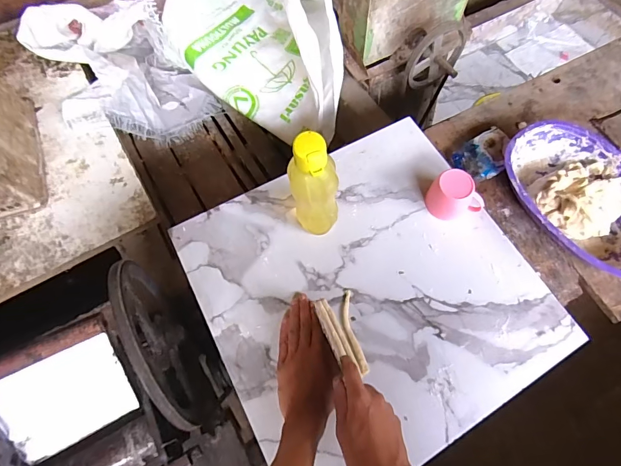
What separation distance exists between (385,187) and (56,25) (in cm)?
101.8

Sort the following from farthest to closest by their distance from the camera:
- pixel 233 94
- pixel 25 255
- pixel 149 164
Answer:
pixel 149 164
pixel 233 94
pixel 25 255

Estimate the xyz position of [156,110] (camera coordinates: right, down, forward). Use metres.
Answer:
(-0.457, -0.374, 1.205)

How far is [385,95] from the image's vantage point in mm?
1110

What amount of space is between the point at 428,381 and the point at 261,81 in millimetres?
885

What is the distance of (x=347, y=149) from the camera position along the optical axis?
728 mm

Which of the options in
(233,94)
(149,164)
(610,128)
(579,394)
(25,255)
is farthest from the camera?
(579,394)

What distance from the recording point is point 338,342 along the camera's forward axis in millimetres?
582

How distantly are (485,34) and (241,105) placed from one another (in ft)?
4.912

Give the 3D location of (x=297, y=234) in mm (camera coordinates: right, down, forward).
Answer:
(-19, 2, 655)

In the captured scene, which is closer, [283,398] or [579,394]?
[283,398]

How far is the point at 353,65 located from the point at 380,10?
0.177 m

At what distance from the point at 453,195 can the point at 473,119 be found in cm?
25.4

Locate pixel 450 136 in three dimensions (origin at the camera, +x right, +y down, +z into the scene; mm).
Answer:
(282, -194, 735)

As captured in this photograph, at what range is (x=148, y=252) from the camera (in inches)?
36.13

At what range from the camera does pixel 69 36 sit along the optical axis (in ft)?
3.633

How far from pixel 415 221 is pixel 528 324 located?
9.45 inches

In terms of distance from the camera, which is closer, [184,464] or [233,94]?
[184,464]

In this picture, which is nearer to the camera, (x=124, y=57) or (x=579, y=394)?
(x=124, y=57)

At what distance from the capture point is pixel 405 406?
54.9 centimetres

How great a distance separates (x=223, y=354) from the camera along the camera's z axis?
595 mm

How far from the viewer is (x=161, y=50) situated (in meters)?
1.216

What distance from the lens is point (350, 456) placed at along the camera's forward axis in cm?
43.8
